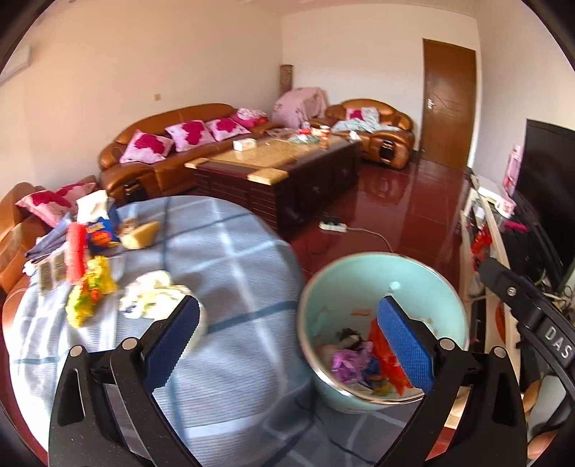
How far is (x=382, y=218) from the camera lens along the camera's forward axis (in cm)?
152.1

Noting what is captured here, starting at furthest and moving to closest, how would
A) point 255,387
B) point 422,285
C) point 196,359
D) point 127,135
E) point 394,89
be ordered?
1. point 394,89
2. point 127,135
3. point 422,285
4. point 196,359
5. point 255,387

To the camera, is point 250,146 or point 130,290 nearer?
point 130,290

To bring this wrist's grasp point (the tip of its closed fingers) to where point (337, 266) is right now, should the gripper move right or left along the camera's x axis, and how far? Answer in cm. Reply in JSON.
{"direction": "right", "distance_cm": 6.9}

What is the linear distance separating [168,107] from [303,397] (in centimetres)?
316.3

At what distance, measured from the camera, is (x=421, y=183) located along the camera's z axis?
84.31 inches

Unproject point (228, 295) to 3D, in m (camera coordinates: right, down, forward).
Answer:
(-0.068, 0.068, 0.243)

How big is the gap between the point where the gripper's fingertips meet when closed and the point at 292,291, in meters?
0.12

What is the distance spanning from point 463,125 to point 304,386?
3916mm

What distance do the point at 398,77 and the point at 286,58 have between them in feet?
7.24

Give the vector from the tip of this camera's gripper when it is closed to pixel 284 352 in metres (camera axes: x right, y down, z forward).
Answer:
(-0.003, 0.073, 0.056)

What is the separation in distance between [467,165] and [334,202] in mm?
2801

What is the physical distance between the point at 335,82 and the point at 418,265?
13.116 ft

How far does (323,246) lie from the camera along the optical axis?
128.6 cm

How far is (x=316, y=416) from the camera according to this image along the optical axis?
24.7 centimetres

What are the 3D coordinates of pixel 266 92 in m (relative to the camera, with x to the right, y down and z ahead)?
(-0.390, -2.622, 3.414)

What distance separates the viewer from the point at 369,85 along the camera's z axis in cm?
284.9

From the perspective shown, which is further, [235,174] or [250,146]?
[250,146]

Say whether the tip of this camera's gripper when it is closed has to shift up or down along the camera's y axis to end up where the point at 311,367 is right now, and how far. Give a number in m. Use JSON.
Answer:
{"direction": "down", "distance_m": 0.092}

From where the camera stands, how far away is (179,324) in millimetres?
84

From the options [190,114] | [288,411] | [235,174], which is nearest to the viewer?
[288,411]

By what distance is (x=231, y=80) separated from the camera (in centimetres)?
279.4

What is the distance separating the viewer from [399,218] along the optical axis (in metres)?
1.52

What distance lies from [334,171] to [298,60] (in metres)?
3.38

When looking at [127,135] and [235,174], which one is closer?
[235,174]

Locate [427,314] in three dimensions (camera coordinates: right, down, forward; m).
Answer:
(0.221, 0.124, 0.285)

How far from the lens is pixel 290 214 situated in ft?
4.12
